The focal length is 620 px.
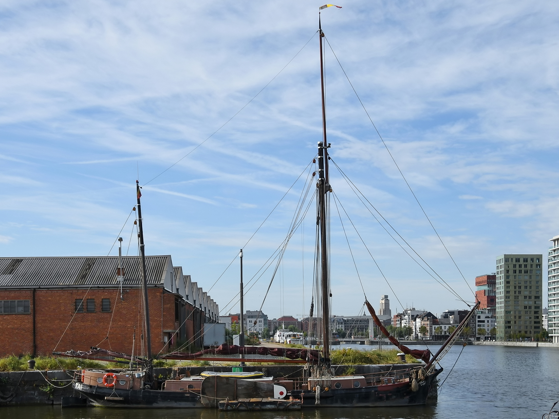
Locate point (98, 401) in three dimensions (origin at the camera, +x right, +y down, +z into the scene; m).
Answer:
(-10.59, 11.23, 36.19)

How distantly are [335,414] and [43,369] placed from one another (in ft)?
61.1

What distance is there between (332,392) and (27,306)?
93.9 feet

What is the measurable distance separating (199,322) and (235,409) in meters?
44.8

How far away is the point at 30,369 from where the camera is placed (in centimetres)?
3840

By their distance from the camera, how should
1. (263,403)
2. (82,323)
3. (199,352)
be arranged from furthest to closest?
1. (82,323)
2. (199,352)
3. (263,403)

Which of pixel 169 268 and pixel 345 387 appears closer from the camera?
pixel 345 387

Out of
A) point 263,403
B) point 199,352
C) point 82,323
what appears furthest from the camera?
point 82,323

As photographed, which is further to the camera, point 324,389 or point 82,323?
point 82,323

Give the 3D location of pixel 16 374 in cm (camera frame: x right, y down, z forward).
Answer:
(-1595, 1002, 3752)

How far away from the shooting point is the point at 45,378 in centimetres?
3762

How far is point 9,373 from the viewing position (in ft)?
123

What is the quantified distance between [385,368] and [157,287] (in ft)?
67.9

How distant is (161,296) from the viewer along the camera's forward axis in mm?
51517

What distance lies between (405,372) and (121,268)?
24506 millimetres

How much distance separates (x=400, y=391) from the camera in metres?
36.1

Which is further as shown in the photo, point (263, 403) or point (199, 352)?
point (199, 352)

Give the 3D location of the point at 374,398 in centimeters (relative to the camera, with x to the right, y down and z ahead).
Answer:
(547, 1088, 3556)

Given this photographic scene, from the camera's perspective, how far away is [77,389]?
3632cm

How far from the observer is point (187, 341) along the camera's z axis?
56012 mm

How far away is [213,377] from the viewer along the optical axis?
35187 mm

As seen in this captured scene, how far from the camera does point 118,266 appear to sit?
2097 inches

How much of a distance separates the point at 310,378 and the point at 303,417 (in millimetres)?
3463
